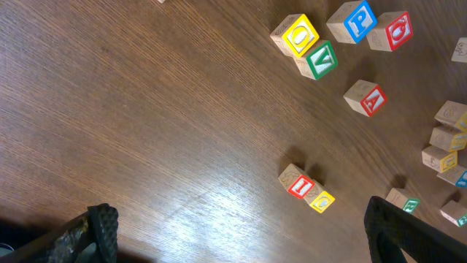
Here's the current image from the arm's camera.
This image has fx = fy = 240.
Operator: How much further along its pointing direction must the tool tip go to reach the level of the block at (x=365, y=98)? Report lengths in cm. Leave out the unit.
Robot: 19.7
Operator: What's the horizontal offset of the small cube at (x=317, y=63) from the tool tip in this view? Report lengths in cm. Leave out the unit. Count right as positive.
Robot: 8.7
Operator: Is the block at (x=365, y=98) on the left or right of the gripper as seen in the photo?
Robot: right
Operator: How far in the gripper's pointing direction does the small cube at (x=317, y=63) lie beyond the fingertips? Report lengths in cm. Leave out the unit.
Robot: 18.2
